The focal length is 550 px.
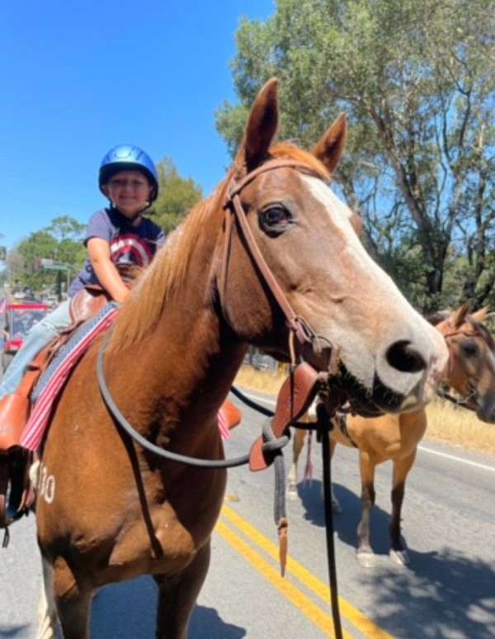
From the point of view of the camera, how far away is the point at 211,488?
8.14ft

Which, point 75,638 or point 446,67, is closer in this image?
point 75,638

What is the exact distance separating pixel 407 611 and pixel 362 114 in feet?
54.6

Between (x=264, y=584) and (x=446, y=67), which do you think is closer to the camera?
(x=264, y=584)

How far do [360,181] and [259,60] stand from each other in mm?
6235

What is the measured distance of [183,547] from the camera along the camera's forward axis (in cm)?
237

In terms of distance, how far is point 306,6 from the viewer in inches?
679

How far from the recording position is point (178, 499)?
2.33 metres

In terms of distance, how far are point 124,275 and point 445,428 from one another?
895 centimetres

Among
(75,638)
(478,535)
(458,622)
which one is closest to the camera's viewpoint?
(75,638)

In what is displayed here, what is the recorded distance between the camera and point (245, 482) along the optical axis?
6.78 meters

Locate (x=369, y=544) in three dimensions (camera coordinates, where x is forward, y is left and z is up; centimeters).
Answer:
(490, -108, -199)

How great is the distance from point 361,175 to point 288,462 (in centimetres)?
1673

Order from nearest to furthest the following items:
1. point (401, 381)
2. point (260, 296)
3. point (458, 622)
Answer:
point (401, 381) → point (260, 296) → point (458, 622)

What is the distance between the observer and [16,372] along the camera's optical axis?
3.20 m

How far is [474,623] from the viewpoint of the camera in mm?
3791

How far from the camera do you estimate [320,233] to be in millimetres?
1760

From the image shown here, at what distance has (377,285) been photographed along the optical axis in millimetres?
1654

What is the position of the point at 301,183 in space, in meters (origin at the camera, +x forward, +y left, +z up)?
(1.84, -0.18, 0.45)

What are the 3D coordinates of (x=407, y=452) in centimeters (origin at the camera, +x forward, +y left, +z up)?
(511, -147, -122)

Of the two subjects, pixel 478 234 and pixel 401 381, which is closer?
pixel 401 381

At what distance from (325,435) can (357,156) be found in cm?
2015

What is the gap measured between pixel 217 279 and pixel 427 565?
392cm
